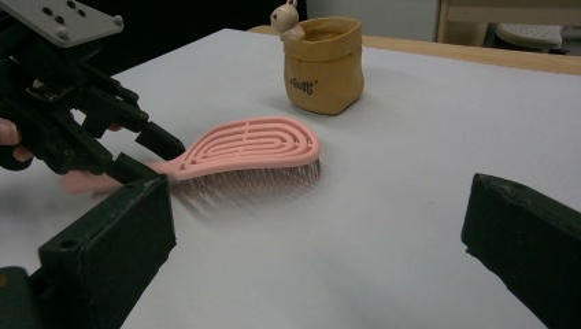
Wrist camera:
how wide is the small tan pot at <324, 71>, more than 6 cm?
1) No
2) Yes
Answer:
2
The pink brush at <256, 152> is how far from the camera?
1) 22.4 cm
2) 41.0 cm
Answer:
1
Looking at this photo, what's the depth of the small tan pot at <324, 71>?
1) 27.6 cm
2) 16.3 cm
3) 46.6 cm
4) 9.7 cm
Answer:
1
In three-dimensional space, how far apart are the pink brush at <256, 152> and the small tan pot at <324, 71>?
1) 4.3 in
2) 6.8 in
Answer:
1
